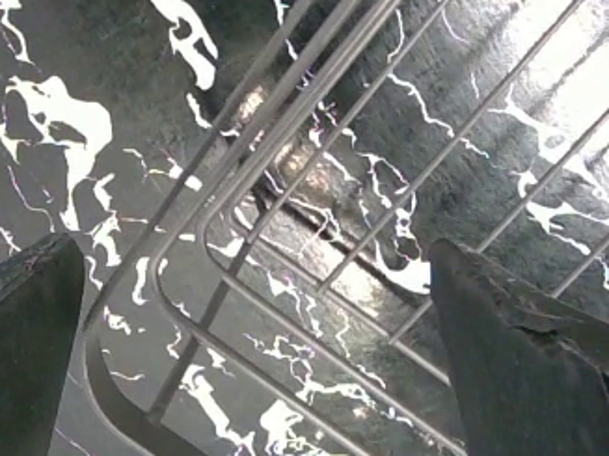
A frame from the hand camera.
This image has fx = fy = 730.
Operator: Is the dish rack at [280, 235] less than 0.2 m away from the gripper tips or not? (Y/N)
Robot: Y.
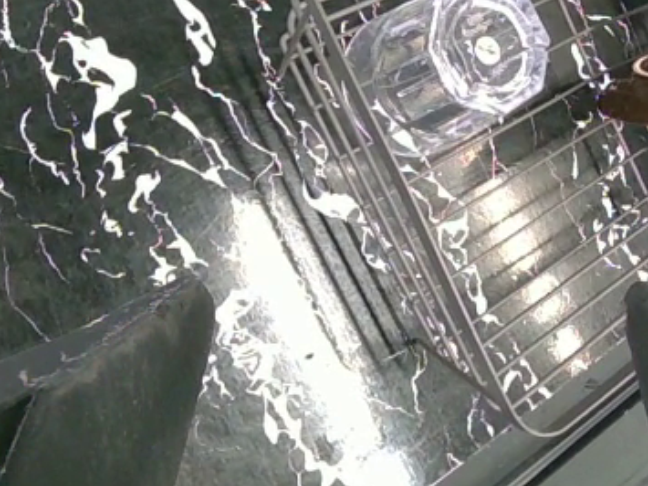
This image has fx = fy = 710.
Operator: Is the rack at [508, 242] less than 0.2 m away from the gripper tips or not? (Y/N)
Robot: N.
